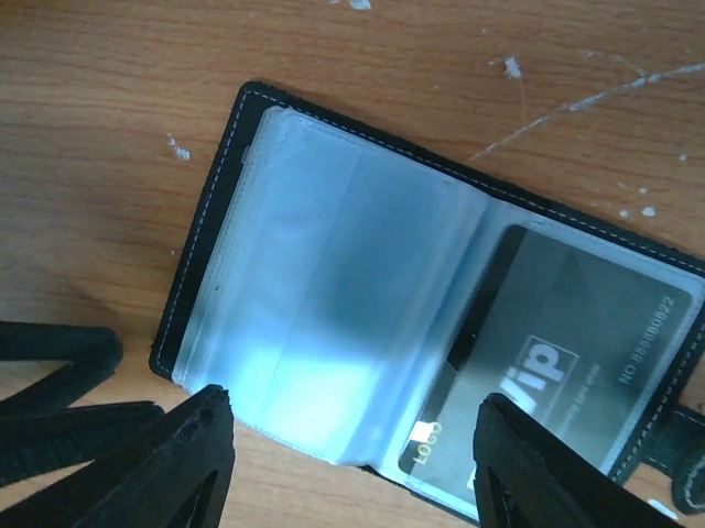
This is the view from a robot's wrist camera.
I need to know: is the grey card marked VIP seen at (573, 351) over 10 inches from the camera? no
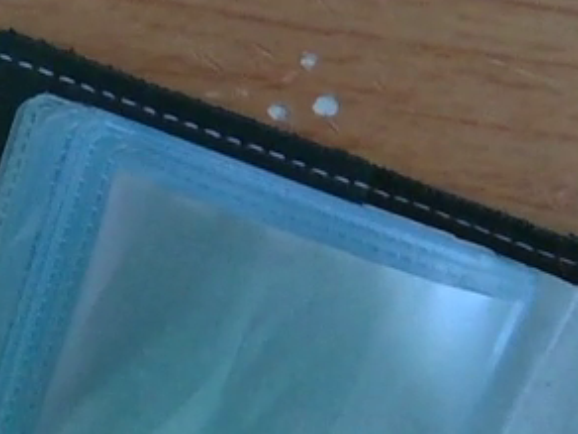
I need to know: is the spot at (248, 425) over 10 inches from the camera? no
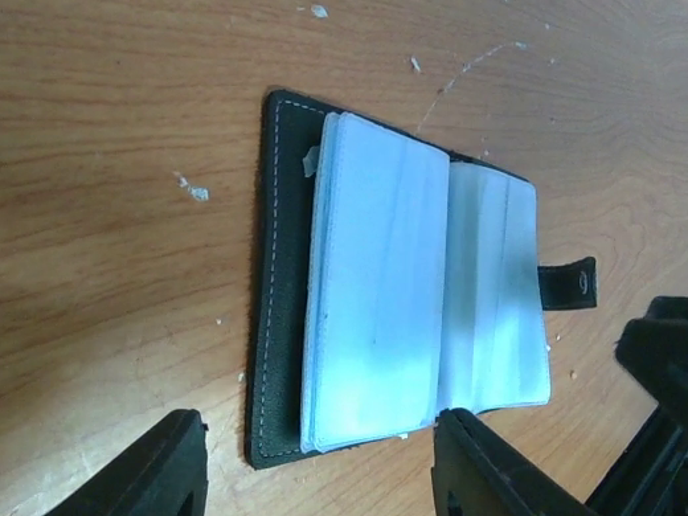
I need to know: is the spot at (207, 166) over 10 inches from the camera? no
